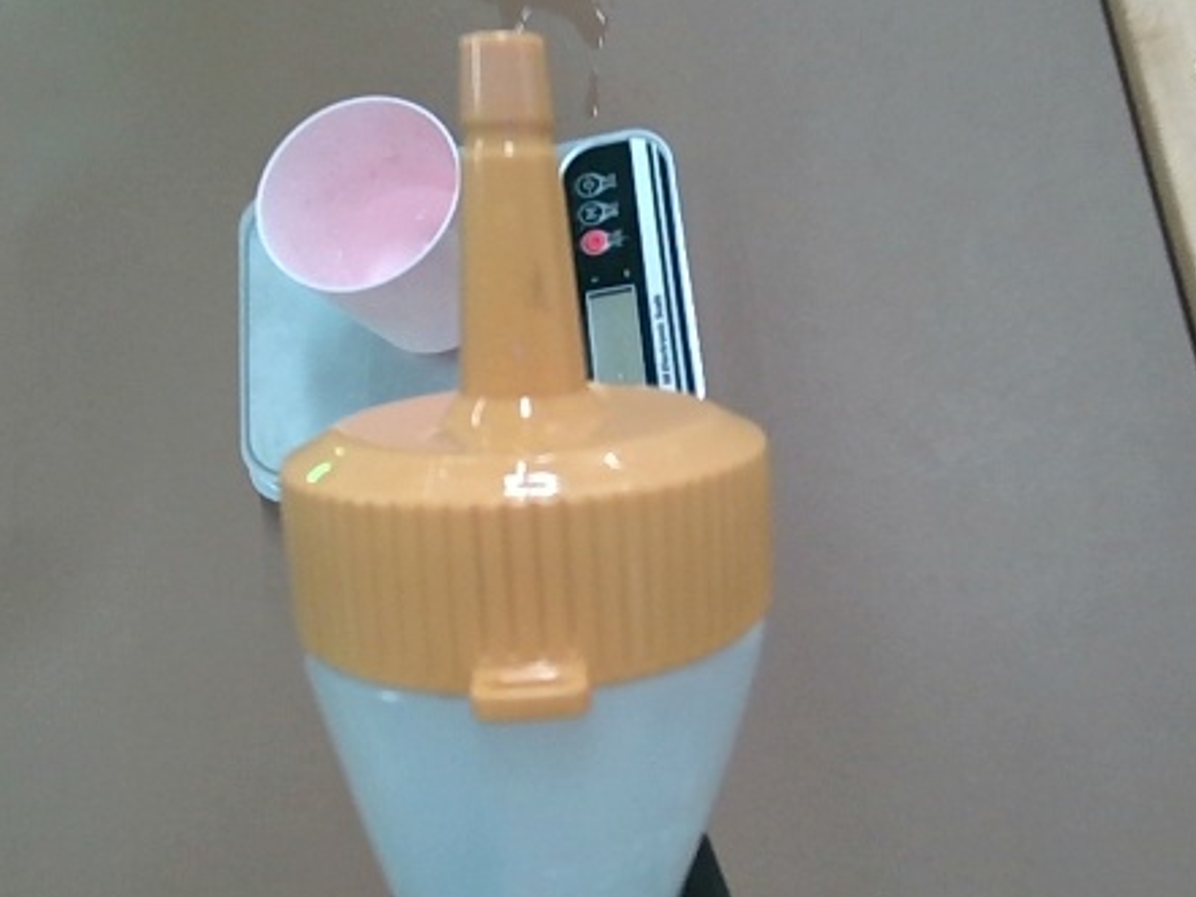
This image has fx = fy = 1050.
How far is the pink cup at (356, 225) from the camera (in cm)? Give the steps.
Physical size ≈ 7.8 cm
Opposite edges: (355, 317), (359, 98)
Size in the image = sqrt((359 - 355)^2 + (317 - 98)^2) = 219 px
Distance from the camera = focal length * physical size / size in the image = 1050 * 7.8 / 219 = 37.4 cm
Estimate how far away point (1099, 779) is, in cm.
39.1
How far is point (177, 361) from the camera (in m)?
0.504
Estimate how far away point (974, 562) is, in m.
0.418
